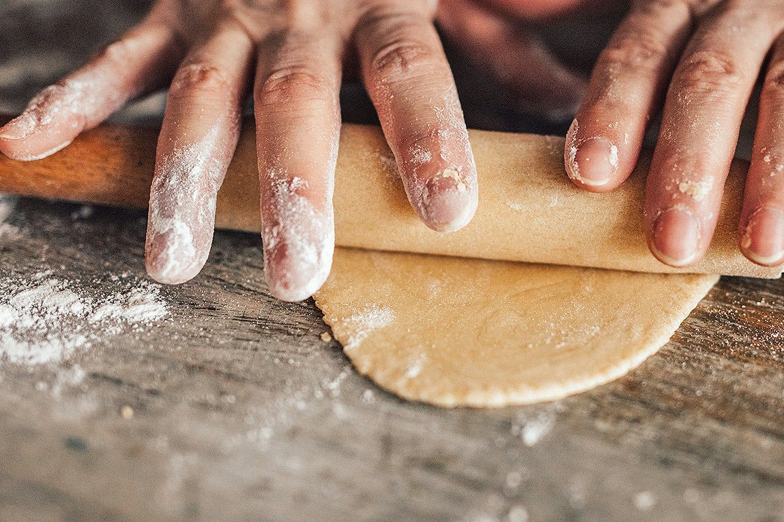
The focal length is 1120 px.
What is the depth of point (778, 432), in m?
0.254
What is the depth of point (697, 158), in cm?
27.7
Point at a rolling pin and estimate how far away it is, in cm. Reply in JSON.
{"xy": [562, 209], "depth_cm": 28.6}
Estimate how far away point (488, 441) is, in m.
0.249
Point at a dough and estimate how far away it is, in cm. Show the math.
Location: (496, 324)
Opposite edges: (323, 316), (678, 324)
Apparent size = √((678 − 323)² + (324 − 316)²) = 355 px
Actual size ≈ 8.9 cm
Distance = focal length × actual size ÷ apparent size = 1120 × 8.9 ÷ 355 = 28.1 cm
